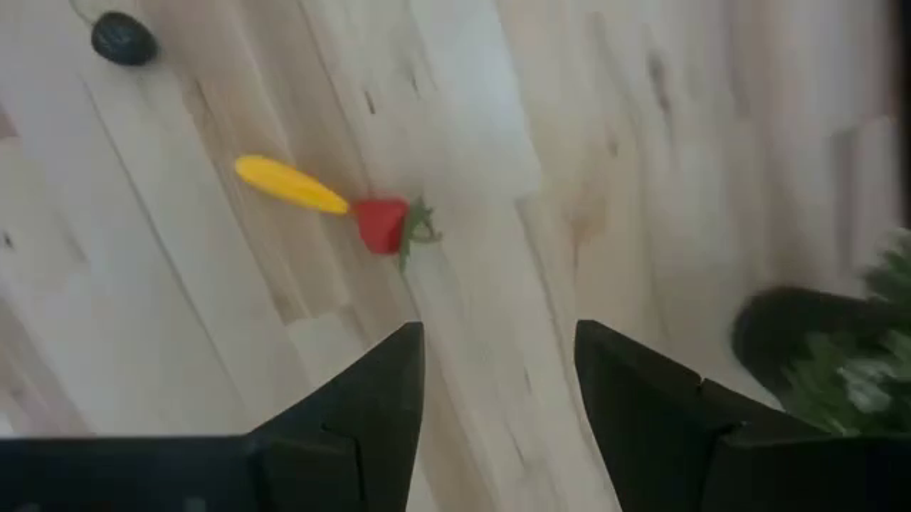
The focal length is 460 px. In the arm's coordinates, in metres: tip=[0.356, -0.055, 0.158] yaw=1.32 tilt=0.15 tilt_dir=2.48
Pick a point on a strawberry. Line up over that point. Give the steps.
Strawberry: pixel (390, 219)
Where the gripper would land: (456, 228)
Gap right in the picture: about -0.036 m
Gap up in the picture: about 0.008 m
Picture right, in the arm's axes = (cos(yaw), sin(yaw)) = (cos(1.32), sin(1.32)) = (0.248, 0.969)
Picture up, in the arm's axes = (-sin(yaw), cos(yaw)) = (-0.969, 0.248)
Move = gap right * picture right + gap up * picture up = -0.036 * (0.248, 0.969) + 0.008 * (-0.969, 0.248) = (-0.017, -0.033) m
Goal = tip + move = (0.356, -0.055) + (-0.017, -0.033) = (0.339, -0.088) m
Length of the move = sqrt((-0.017)^2 + (-0.033)^2) = 0.037 m
Already lined up (within 0.02 m)? 0.037 >= 0.02, so no
